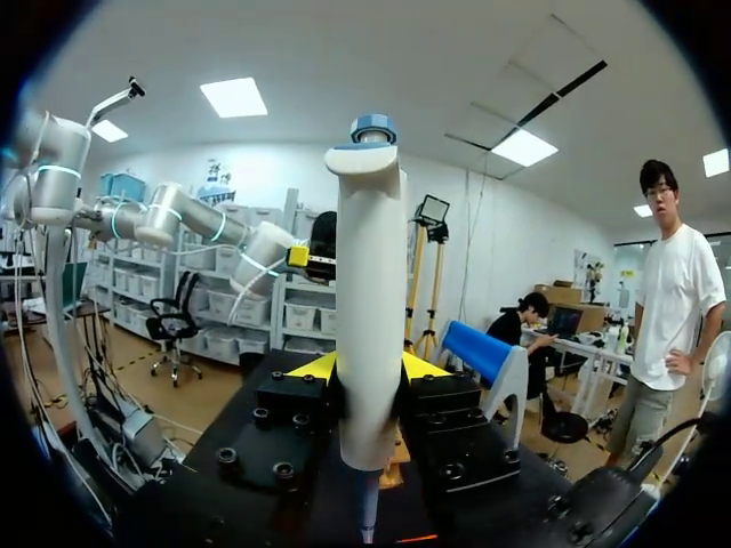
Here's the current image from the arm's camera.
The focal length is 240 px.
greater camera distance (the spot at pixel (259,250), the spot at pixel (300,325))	the spot at pixel (300,325)
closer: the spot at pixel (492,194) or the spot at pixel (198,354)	the spot at pixel (198,354)
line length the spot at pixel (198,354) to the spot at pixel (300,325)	1.22 meters
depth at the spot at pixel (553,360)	2.29 meters
